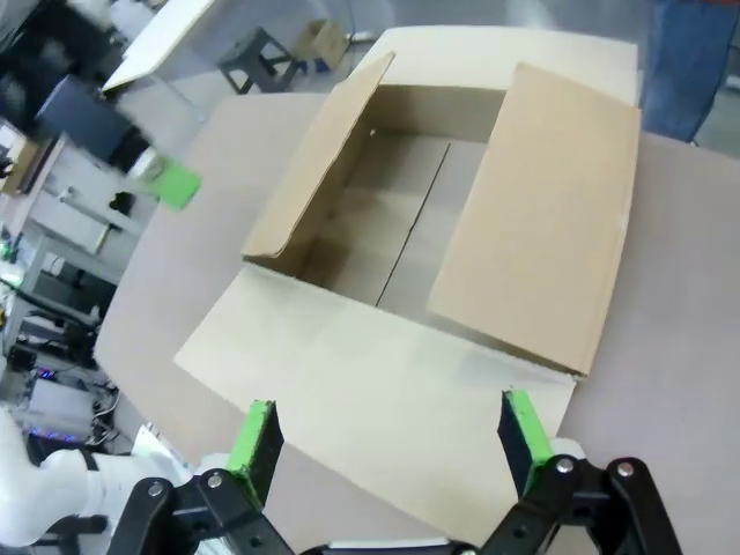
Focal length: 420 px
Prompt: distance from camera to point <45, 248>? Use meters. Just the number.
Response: 1.452

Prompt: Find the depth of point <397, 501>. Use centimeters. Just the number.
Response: 25.0

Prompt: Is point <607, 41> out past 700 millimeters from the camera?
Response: No.

